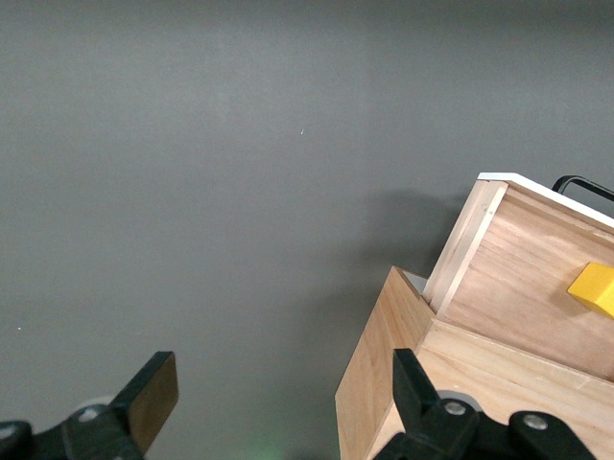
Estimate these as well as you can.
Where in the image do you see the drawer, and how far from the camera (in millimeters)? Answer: (519, 277), 473 mm
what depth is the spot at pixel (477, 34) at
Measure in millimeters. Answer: 523 mm
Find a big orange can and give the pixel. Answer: not visible
